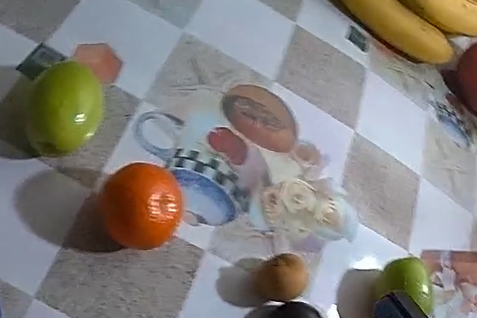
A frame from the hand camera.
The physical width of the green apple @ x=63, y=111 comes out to 0.038 m.
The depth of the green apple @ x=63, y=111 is 0.199 m.
